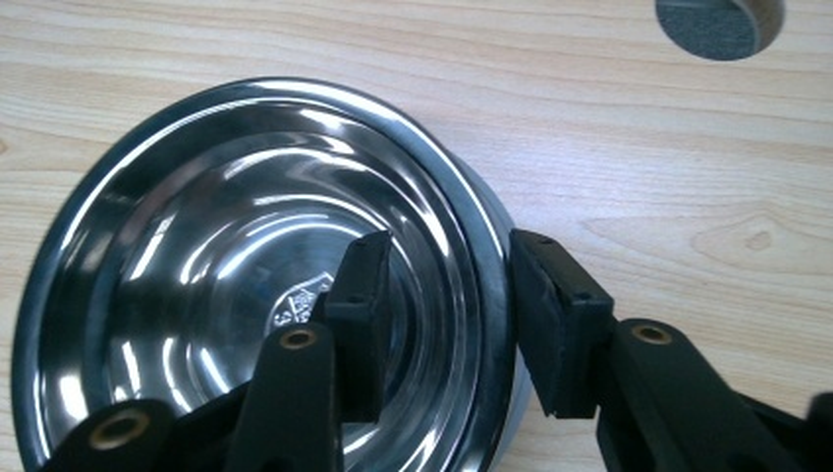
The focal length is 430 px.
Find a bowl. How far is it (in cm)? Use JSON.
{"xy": [199, 286], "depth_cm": 14.7}
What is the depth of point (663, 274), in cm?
15.5
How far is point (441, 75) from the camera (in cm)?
18.1
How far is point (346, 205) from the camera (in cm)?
14.8
